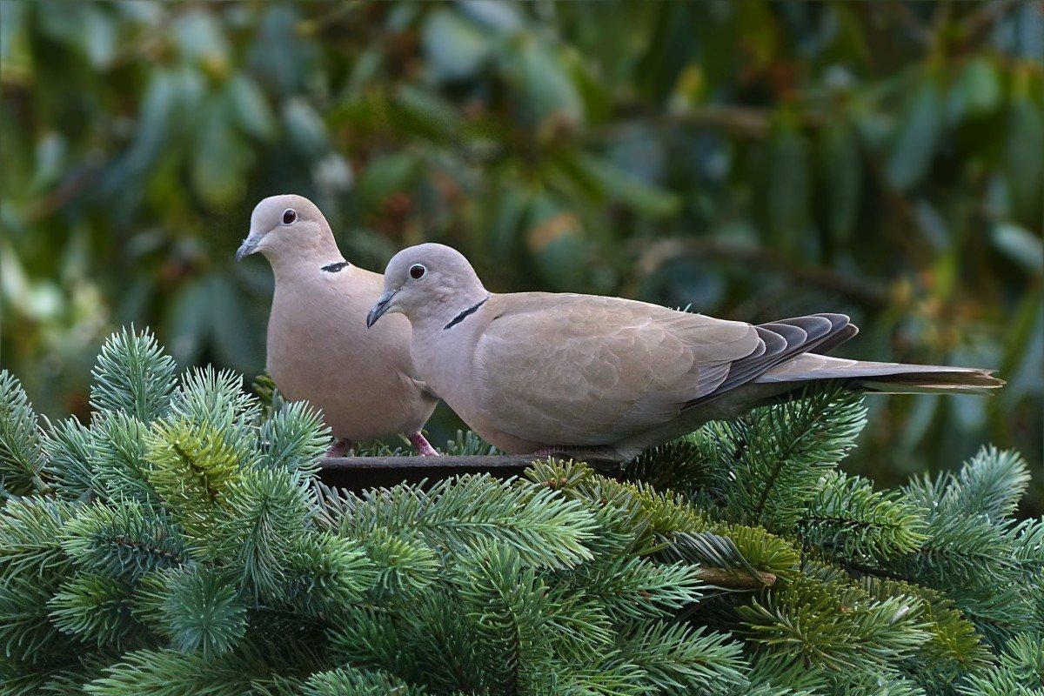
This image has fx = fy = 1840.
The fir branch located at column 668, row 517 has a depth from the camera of 844 mm.
